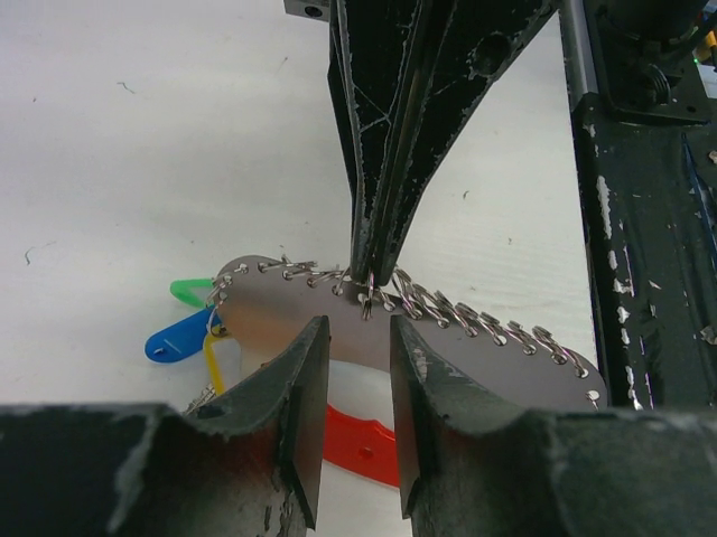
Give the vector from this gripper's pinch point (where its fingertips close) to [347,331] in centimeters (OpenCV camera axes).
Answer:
(-0.4, 0.4, 1.0)

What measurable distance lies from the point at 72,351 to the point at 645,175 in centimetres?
34.4

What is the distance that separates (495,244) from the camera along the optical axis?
0.250 metres

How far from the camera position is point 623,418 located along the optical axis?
3.3 centimetres

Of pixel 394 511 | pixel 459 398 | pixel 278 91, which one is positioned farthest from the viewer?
pixel 278 91

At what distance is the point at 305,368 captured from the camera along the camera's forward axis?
97 millimetres

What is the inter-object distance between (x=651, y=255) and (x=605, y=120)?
107 millimetres

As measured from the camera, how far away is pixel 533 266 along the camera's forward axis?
0.245m

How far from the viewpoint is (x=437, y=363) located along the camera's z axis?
0.327ft

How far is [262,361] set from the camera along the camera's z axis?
18.5 cm

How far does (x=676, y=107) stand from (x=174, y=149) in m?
0.335

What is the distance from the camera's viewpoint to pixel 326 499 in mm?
186

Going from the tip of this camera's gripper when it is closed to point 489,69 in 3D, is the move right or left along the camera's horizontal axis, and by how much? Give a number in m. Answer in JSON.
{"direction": "right", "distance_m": 0.030}

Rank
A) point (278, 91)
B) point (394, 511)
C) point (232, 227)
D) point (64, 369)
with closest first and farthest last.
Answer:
1. point (394, 511)
2. point (64, 369)
3. point (232, 227)
4. point (278, 91)

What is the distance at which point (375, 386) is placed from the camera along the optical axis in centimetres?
21.0

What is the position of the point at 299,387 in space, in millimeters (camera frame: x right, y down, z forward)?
(-13, 23, 85)

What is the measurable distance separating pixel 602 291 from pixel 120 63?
351mm

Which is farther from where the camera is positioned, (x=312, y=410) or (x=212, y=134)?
(x=212, y=134)

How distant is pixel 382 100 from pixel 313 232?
5.90 inches

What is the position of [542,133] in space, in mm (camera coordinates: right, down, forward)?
(120, -91, 294)

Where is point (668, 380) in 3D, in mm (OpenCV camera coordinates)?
(151, 56, 215)

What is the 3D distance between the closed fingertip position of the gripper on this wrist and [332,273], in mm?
23

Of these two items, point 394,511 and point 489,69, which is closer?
point 489,69

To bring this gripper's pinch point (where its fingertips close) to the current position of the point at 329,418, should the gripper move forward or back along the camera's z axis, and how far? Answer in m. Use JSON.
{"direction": "forward", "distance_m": 0.038}

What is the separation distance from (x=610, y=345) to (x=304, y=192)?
0.188 metres

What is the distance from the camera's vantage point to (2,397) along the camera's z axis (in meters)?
0.200

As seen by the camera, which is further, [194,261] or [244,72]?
[244,72]
